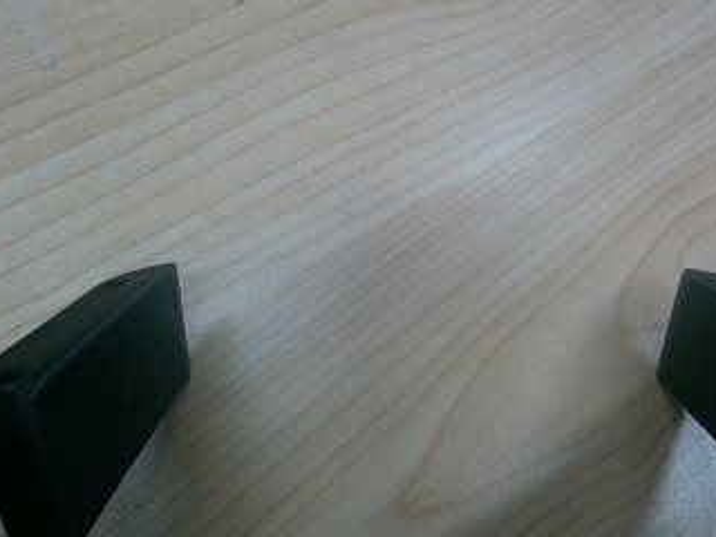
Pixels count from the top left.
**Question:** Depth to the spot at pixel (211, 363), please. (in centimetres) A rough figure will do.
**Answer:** roughly 10 centimetres

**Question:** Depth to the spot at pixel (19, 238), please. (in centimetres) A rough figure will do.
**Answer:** roughly 11 centimetres

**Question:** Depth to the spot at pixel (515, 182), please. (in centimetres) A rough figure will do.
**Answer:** roughly 11 centimetres

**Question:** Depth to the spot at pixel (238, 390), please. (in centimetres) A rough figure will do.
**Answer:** roughly 10 centimetres

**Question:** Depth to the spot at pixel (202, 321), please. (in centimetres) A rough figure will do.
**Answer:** roughly 10 centimetres

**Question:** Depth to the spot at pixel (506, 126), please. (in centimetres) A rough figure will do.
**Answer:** roughly 12 centimetres

